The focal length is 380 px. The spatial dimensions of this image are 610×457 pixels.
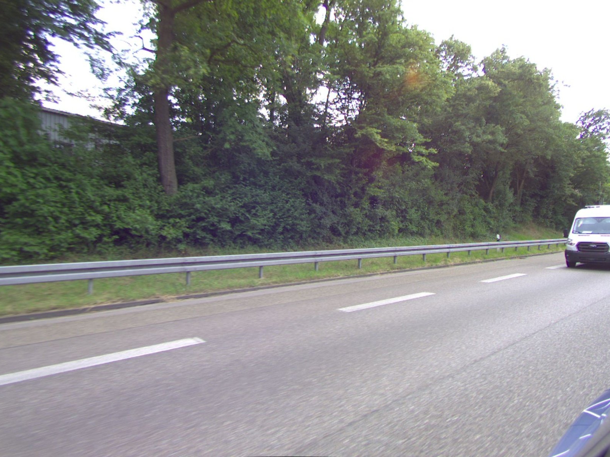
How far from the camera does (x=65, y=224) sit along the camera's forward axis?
9.69 metres

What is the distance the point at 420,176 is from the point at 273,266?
1335 cm

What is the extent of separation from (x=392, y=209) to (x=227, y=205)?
10.3m

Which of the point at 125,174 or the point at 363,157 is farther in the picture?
the point at 363,157

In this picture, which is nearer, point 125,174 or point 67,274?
point 67,274

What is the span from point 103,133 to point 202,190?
4.92m

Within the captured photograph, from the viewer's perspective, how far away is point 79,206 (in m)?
9.73

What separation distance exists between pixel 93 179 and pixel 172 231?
95.8 inches

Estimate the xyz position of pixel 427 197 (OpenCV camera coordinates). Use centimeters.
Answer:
(709, -172, 2213)

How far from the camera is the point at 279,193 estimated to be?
1418 centimetres

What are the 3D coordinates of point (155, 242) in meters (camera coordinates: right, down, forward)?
(-4.45, 0.41, 11.12)

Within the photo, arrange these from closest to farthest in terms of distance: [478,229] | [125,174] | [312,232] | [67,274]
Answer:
[67,274] < [125,174] < [312,232] < [478,229]

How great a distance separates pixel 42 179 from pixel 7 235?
1641 mm

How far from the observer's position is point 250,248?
13036 mm

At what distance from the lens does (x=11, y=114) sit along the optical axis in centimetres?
886

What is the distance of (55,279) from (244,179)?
28.6ft

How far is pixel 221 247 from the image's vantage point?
12579 mm

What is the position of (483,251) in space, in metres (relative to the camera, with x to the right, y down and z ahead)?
(9.01, 1.14, 19.45)

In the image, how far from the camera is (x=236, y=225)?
42.5 ft

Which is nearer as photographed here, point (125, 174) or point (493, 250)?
point (125, 174)

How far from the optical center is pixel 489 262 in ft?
56.9

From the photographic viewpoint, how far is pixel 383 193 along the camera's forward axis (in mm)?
19499

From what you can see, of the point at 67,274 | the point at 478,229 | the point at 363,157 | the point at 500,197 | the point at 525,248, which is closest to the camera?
the point at 67,274
